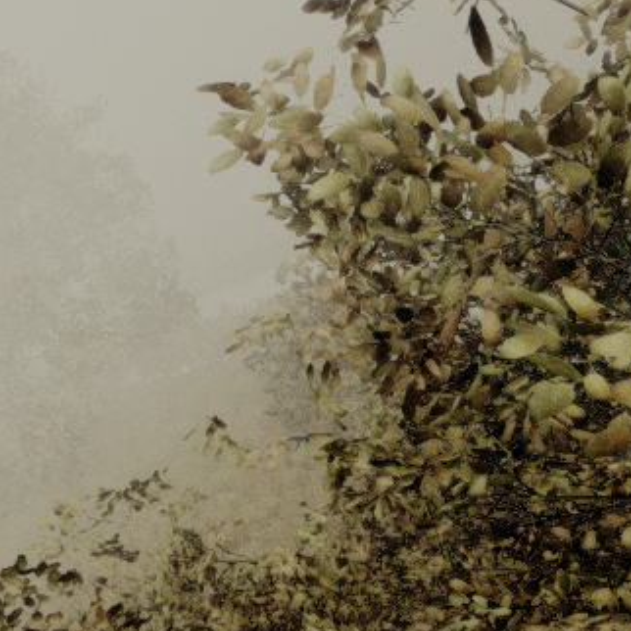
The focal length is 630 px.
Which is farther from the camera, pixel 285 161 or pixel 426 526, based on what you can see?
pixel 426 526

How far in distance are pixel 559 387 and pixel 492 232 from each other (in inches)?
41.1

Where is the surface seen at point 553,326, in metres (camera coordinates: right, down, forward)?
(1.01, 0.08, 2.85)

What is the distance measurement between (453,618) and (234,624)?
2.15 metres

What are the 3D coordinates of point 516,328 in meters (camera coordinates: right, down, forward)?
(0.51, 0.05, 1.70)

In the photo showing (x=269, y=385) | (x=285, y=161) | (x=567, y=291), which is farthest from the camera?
(x=269, y=385)

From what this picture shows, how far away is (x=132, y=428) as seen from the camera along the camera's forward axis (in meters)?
21.8

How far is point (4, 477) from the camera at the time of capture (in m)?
19.1

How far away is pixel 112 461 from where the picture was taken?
20052 millimetres

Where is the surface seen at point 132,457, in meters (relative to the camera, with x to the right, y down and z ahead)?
(-5.73, 4.46, 18.59)

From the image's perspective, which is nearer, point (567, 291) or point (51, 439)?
point (567, 291)

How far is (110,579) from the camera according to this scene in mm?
12697

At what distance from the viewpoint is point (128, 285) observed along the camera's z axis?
26.0 m

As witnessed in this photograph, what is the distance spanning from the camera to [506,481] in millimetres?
3232

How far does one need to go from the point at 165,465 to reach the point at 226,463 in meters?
2.35

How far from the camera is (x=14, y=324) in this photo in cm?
2087

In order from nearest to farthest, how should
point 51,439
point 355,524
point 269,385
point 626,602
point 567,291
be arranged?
point 567,291, point 626,602, point 355,524, point 269,385, point 51,439

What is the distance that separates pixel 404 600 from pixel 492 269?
416 centimetres

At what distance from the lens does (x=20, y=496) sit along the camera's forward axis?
19.5 meters

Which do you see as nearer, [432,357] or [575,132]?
[575,132]

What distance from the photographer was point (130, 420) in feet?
74.3

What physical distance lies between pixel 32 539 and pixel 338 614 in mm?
14942
